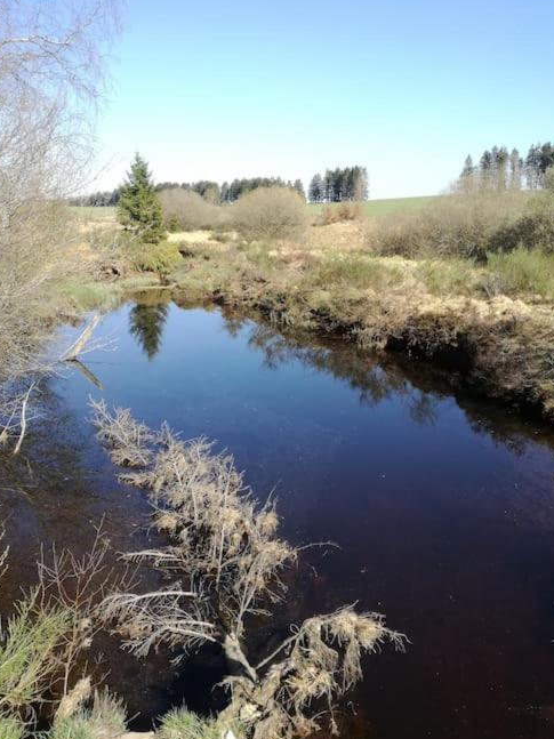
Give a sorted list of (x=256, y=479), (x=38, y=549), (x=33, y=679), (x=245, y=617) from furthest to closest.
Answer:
(x=256, y=479)
(x=38, y=549)
(x=245, y=617)
(x=33, y=679)

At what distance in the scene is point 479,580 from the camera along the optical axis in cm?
679

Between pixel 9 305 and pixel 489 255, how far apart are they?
58.6ft

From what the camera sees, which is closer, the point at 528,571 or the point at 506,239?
the point at 528,571

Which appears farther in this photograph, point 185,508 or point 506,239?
point 506,239

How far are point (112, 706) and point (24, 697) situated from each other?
0.77m

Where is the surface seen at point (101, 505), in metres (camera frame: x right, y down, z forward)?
(-2.99, 2.31, 8.62)

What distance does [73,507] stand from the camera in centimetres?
859

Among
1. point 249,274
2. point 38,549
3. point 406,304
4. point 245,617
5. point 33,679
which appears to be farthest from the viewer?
point 249,274

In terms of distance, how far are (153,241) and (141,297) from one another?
686 centimetres

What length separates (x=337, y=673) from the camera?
543 centimetres

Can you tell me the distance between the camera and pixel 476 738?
4.76 metres

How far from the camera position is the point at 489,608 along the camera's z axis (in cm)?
632

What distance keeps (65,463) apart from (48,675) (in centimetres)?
525

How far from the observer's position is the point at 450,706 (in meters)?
5.06

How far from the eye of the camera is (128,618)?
6.08 metres

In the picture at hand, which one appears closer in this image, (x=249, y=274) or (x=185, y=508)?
(x=185, y=508)

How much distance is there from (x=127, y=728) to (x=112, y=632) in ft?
4.28

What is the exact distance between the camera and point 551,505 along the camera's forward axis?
8362 mm

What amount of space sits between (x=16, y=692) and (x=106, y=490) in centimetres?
485

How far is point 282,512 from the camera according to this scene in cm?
839

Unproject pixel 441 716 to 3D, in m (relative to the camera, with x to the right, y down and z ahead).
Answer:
(1.62, 3.41, 4.96)

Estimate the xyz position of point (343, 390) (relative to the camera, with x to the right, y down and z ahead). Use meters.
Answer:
(1.88, 0.59, 14.50)
